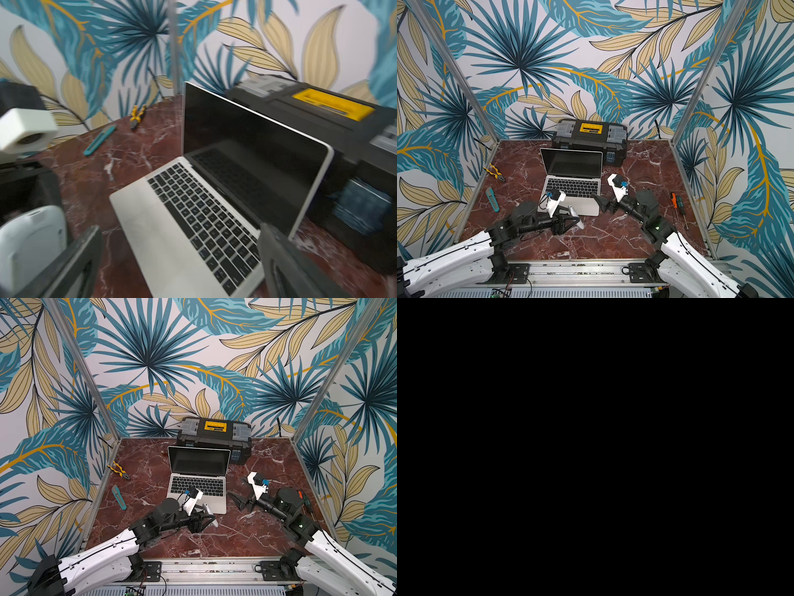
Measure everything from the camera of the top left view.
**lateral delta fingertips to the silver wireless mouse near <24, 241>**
Left 11.4 cm

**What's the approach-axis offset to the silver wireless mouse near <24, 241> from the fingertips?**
Approx. 2.3 cm

